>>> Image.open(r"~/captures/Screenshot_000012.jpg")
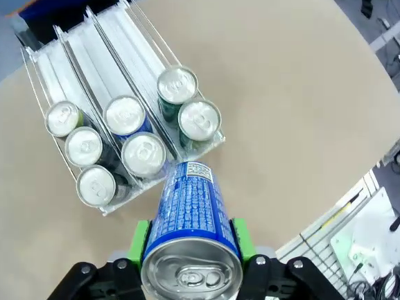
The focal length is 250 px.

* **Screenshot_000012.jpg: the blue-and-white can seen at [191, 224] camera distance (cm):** 12.2
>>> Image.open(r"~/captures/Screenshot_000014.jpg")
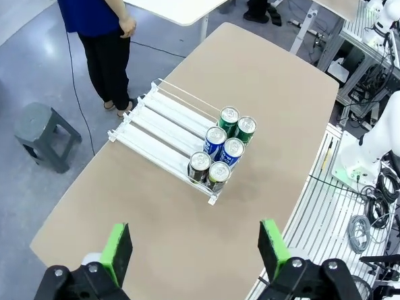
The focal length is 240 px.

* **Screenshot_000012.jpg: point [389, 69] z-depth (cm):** 164.7
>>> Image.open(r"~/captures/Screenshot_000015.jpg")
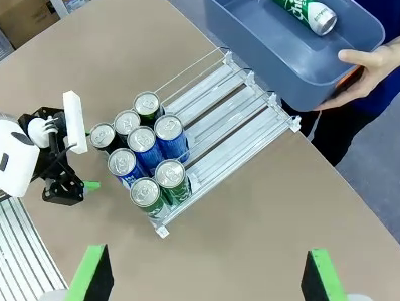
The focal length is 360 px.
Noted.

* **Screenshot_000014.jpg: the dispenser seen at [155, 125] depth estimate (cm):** 76.0
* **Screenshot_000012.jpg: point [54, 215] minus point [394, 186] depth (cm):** -105.6
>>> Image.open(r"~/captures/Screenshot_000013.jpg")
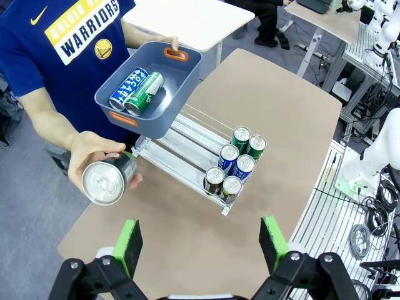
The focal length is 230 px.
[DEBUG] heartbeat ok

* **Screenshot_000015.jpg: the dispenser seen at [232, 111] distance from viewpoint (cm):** 80.1
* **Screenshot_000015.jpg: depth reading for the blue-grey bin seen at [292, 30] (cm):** 65.8
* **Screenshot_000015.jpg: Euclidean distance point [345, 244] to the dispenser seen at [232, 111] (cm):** 37.6
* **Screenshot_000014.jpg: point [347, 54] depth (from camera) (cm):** 196.6
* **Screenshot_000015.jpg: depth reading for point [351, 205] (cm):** 70.3
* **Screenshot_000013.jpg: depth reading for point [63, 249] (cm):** 59.6
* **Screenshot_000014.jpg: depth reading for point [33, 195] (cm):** 146.2
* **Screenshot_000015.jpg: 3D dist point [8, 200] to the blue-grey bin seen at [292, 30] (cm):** 83.5
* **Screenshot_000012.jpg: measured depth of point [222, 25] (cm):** 48.3
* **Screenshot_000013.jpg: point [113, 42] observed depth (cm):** 61.5
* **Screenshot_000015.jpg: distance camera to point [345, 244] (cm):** 67.3
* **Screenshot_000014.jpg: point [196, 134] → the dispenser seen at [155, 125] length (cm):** 13.3
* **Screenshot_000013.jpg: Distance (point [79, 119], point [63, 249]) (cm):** 44.2
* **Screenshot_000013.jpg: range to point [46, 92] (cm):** 49.1
